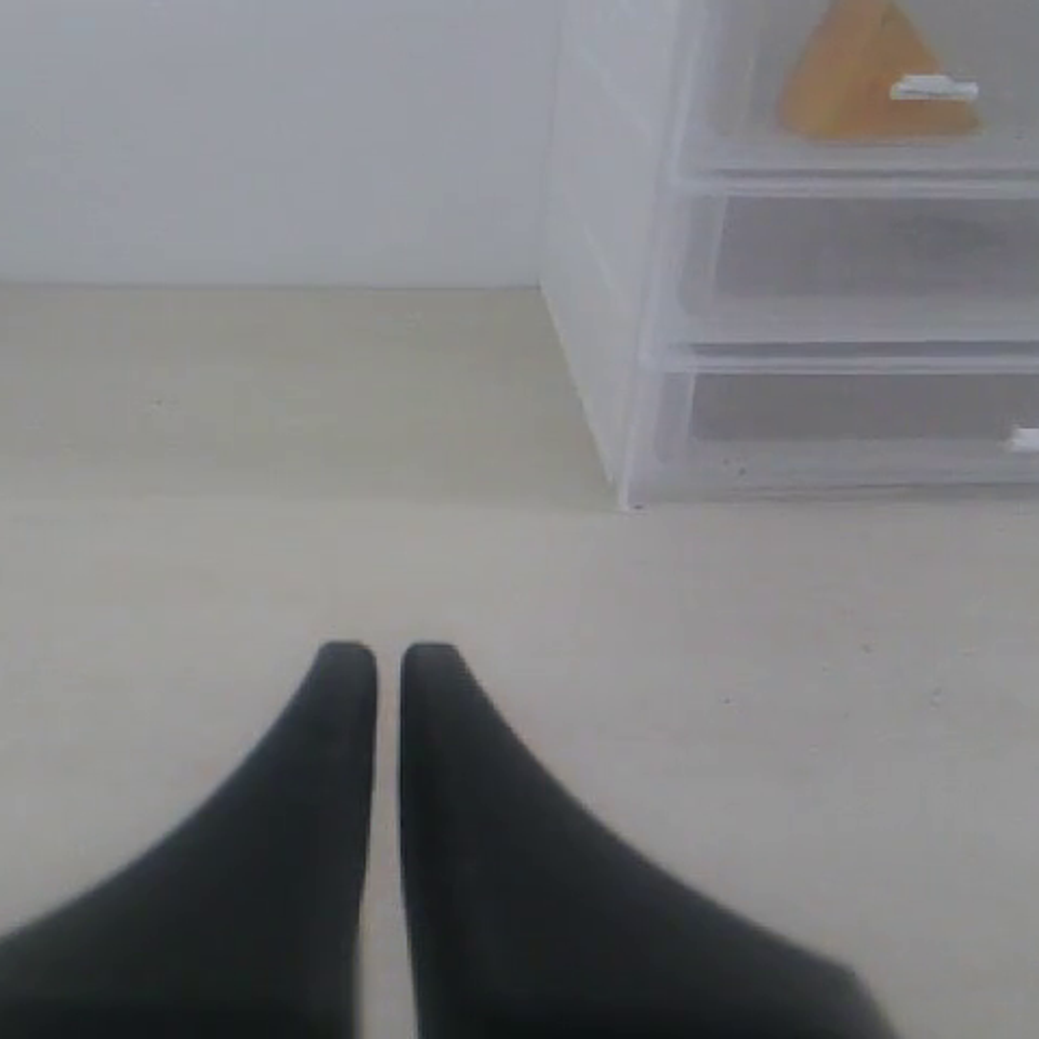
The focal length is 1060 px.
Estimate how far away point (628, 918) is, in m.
0.06
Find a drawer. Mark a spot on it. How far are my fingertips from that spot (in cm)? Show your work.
Where the fingertips would meet: at (417, 755), depth ≈ 12.0 cm
Drawer: at (808, 269), depth ≈ 42.8 cm
Forward = object depth - fingertip depth = 42.8 - 12.0 = 30.8 cm
Right of the fingertips ≈ 16.0 cm
Down from the fingertips ≈ -11.2 cm
Straight-line distance = √(forward² + right² + down²) = √(30.8² + 16.0² + (-11.2)²) = 36.5 cm
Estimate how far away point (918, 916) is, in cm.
30.1
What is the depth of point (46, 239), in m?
0.64
